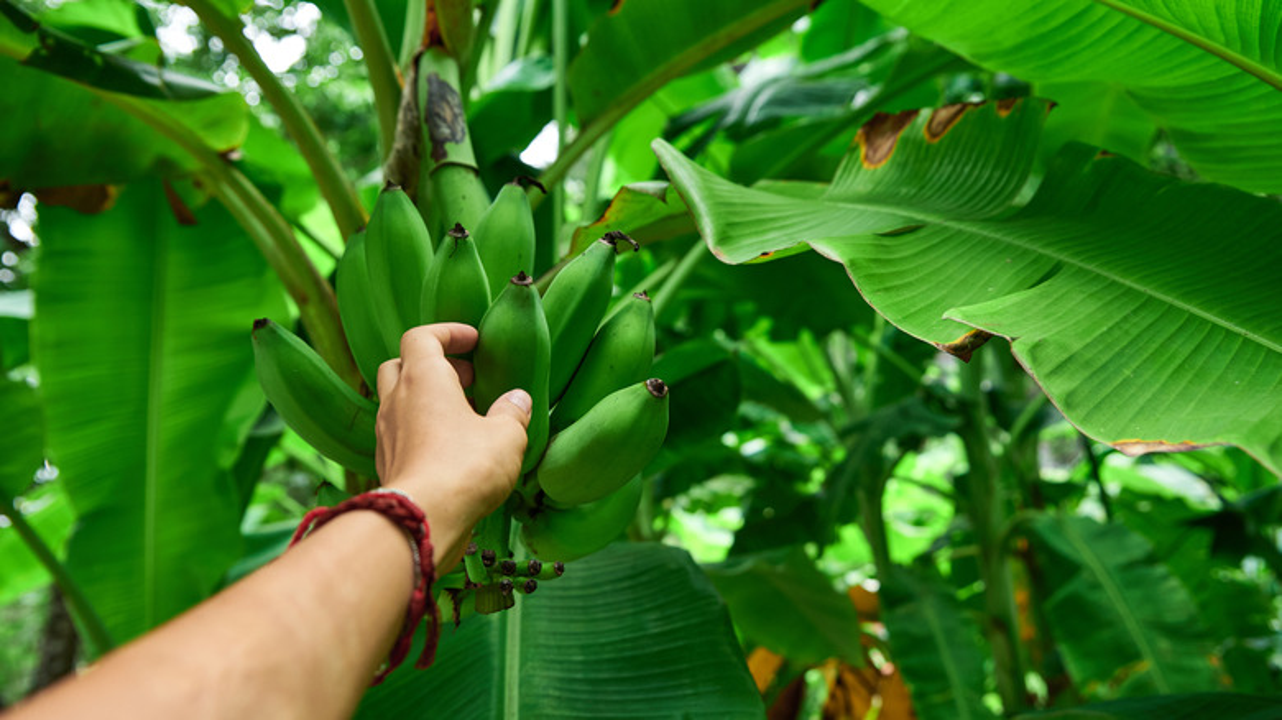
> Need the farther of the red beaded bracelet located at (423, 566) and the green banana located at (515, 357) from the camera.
The green banana is further away.
